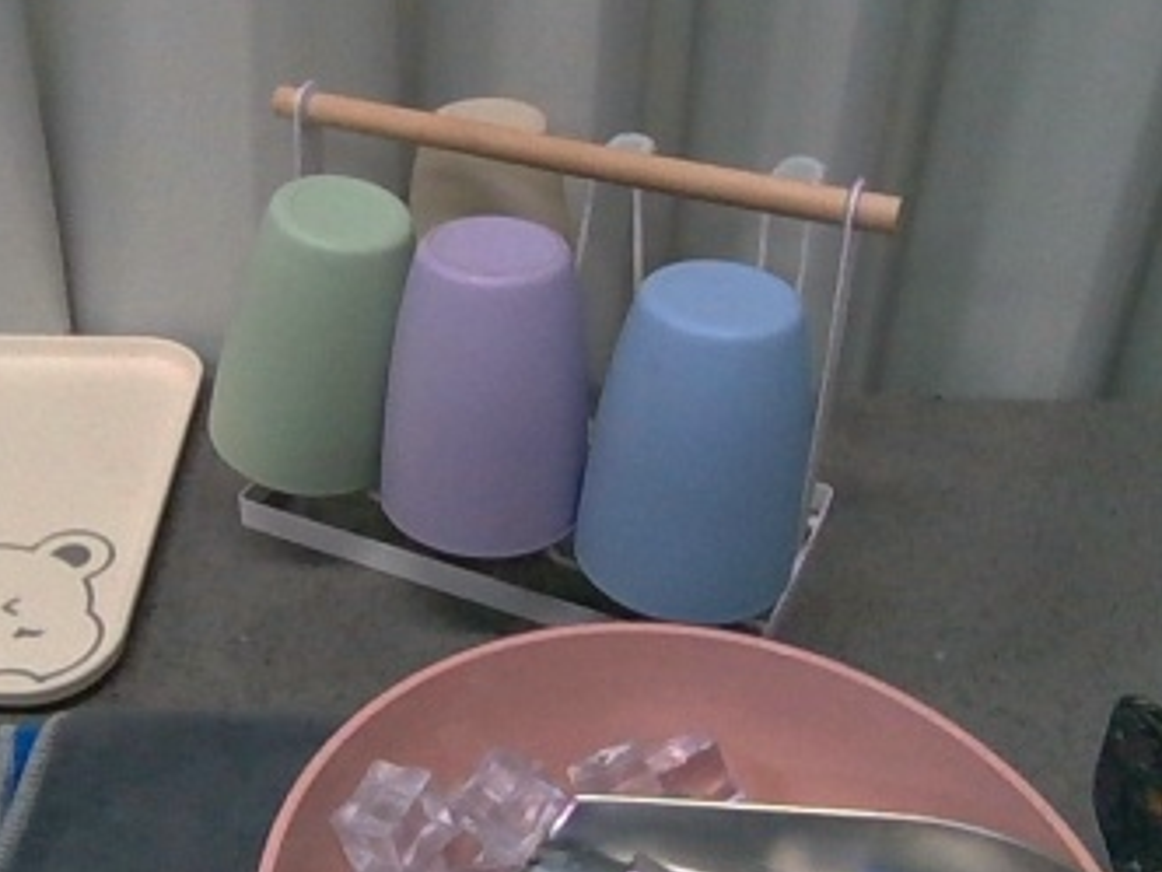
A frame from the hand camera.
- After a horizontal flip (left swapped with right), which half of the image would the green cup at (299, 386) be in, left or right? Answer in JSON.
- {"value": "right"}
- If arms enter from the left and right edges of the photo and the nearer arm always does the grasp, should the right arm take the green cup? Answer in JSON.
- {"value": "no"}
